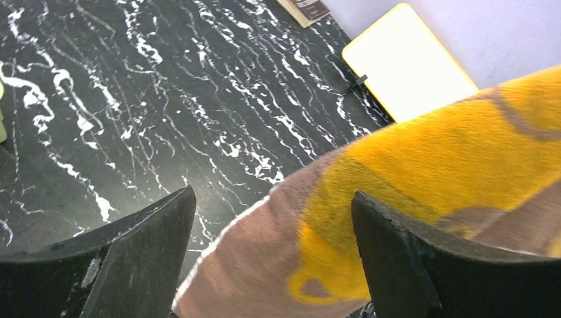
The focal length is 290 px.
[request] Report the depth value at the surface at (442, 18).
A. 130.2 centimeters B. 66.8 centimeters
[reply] B.
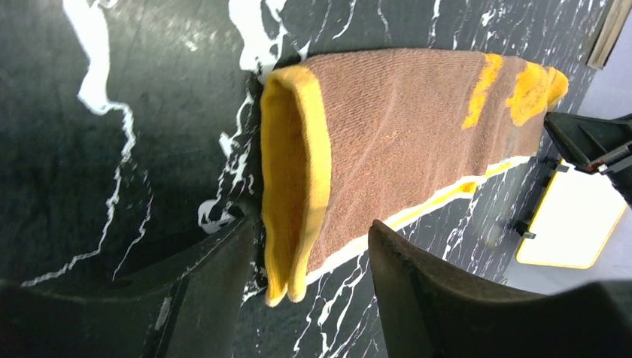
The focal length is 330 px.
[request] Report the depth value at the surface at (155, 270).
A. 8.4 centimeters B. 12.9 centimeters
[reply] A.
